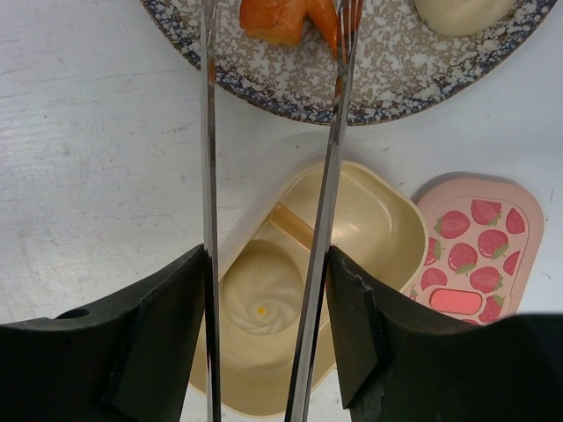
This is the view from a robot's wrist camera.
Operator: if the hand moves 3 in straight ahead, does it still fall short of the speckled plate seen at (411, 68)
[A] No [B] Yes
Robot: B
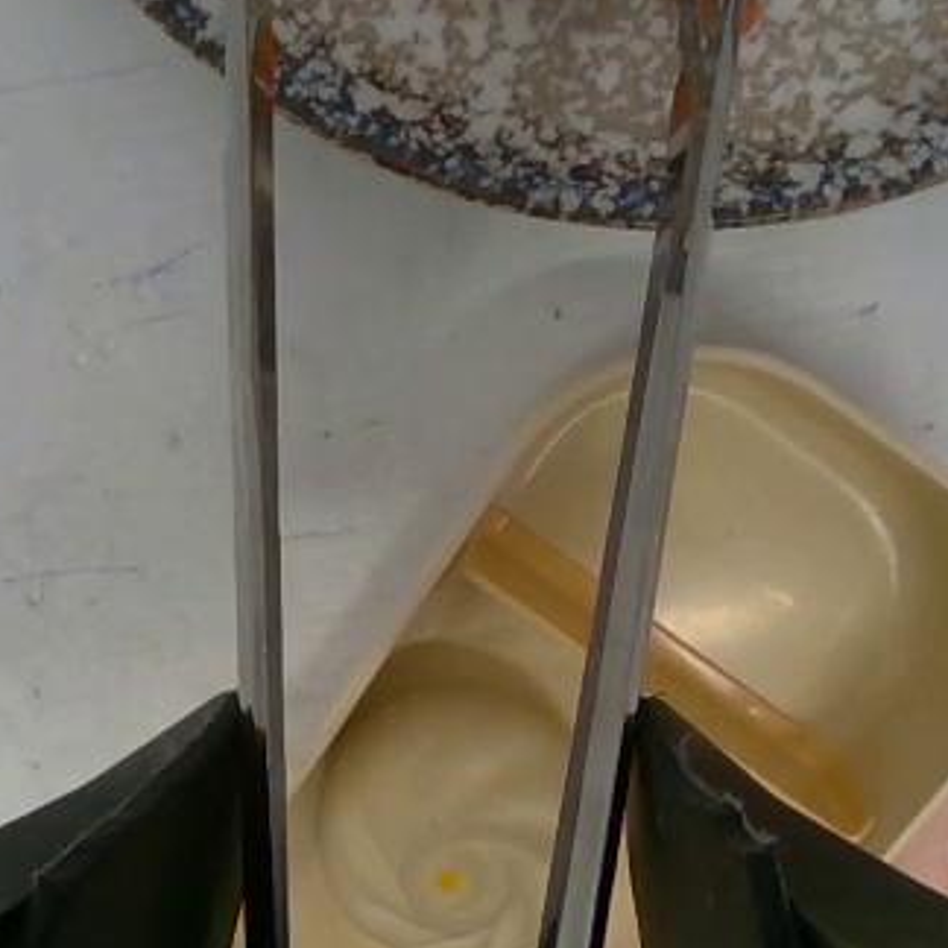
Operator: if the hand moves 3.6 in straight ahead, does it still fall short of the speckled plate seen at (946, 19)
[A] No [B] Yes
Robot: B
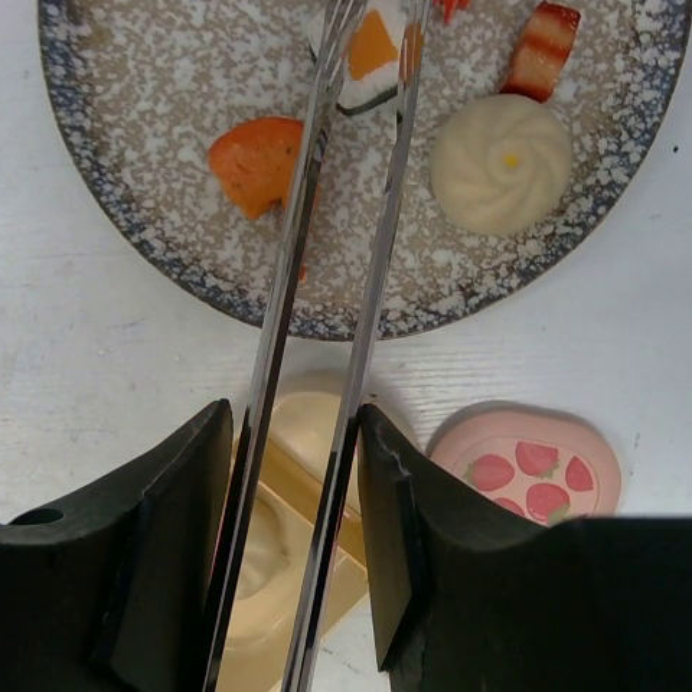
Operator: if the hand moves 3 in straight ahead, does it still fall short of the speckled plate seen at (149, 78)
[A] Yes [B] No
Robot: A
